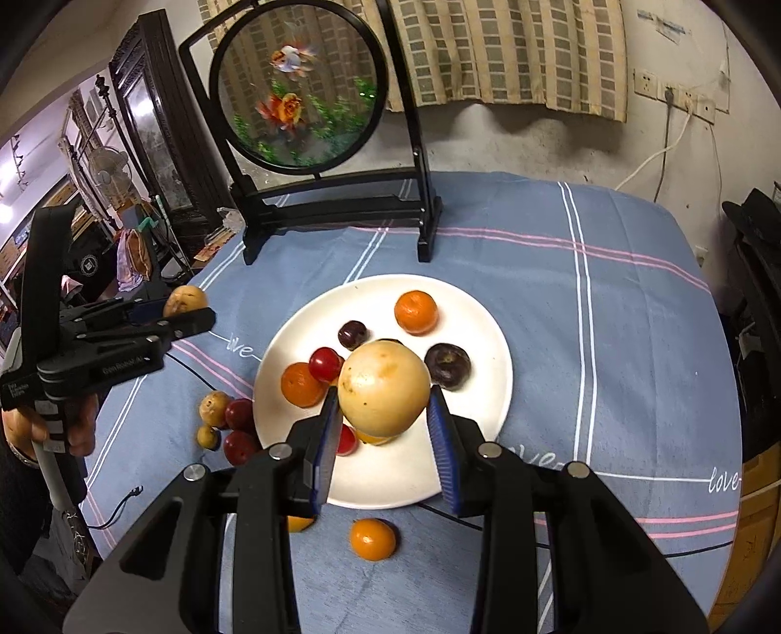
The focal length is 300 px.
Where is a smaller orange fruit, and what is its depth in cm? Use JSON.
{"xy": [372, 540], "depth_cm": 18.0}
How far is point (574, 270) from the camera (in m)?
0.316
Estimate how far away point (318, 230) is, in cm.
52.8
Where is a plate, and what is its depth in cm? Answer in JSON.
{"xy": [394, 474], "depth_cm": 23.1}
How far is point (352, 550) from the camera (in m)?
0.197
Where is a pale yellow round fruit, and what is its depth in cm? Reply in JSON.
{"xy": [383, 379], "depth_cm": 10.1}
